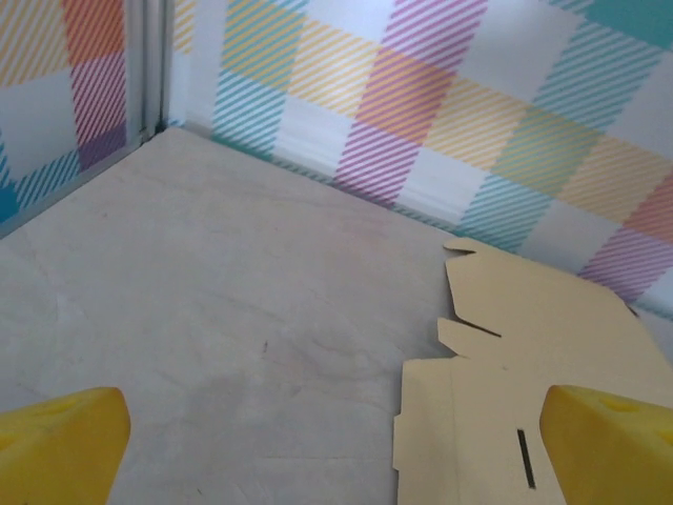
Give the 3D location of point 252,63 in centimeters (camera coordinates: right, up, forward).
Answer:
(-9.2, 22.5, 48.6)

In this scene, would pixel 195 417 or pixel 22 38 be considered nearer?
pixel 195 417

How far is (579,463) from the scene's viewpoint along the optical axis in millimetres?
81

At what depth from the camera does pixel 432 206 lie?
537 millimetres

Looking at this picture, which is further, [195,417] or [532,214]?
[532,214]

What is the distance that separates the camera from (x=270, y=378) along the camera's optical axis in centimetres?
29.8

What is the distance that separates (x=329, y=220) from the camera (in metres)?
0.47

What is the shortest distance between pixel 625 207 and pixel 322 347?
0.41 meters

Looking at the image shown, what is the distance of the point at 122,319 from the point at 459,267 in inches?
13.36

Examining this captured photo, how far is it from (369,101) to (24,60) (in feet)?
1.09

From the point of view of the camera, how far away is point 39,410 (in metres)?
0.08

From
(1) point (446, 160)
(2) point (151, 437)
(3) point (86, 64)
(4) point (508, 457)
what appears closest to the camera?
(2) point (151, 437)

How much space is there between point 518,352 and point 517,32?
1.033 ft

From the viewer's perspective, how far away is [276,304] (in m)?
0.35

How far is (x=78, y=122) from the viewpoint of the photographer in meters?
0.44

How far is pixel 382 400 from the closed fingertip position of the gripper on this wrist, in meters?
0.23

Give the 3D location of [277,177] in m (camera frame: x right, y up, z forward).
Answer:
(-0.065, 0.093, 0.500)

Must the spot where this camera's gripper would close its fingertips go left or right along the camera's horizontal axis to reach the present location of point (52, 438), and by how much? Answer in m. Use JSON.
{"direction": "left", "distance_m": 0.049}

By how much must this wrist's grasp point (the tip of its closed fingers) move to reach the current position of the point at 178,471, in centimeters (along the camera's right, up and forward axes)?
(-8.9, -9.0, 14.3)

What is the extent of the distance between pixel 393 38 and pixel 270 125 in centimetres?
18.0

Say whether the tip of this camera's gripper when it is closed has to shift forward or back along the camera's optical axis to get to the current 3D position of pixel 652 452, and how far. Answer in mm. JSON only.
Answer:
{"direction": "back", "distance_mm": 29}

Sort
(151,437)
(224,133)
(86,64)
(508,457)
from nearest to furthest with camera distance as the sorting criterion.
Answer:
(151,437)
(508,457)
(86,64)
(224,133)

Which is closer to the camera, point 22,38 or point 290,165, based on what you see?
point 22,38

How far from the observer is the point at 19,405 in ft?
0.78

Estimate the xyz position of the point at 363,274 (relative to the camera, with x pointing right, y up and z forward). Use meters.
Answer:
(0.033, -0.020, 0.413)

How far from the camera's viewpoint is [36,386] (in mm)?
247

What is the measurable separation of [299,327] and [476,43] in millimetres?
341
